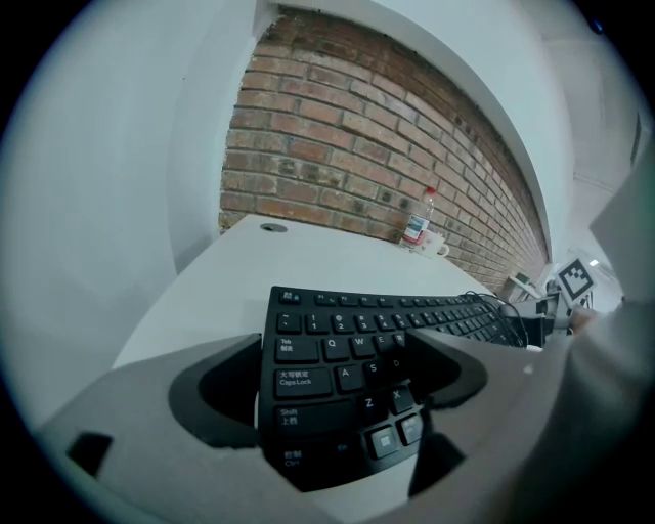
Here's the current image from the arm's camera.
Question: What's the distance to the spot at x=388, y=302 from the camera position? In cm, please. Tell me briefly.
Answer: Along the camera's viewing axis, the spot at x=388, y=302 is 12.8 cm out.

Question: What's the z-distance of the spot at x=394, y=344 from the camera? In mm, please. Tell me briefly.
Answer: The spot at x=394, y=344 is at a depth of 103 mm.

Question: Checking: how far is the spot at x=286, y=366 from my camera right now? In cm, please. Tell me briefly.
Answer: Relative to the camera, the spot at x=286, y=366 sits at a depth of 8.2 cm.

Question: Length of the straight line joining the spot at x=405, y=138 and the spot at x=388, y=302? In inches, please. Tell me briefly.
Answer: The 3D distance between the spot at x=405, y=138 and the spot at x=388, y=302 comes to 20.9 in.

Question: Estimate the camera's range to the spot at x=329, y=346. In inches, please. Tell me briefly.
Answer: In camera coordinates, the spot at x=329, y=346 has a depth of 3.8 in.

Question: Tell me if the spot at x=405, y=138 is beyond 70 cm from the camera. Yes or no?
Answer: no

